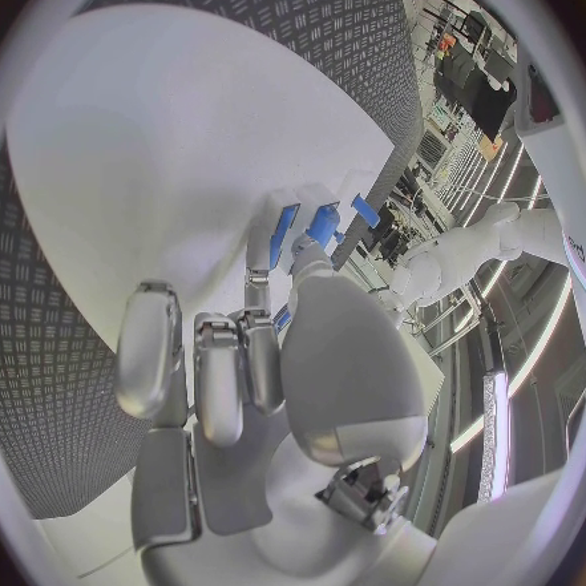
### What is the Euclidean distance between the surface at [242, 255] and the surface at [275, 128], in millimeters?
73 mm

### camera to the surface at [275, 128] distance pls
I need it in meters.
0.074 m

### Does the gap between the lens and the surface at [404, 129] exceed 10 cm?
yes

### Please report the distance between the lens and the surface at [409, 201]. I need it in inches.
25.0 in

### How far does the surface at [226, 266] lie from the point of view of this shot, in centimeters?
11.7 cm

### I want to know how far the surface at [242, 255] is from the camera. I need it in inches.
4.9 in

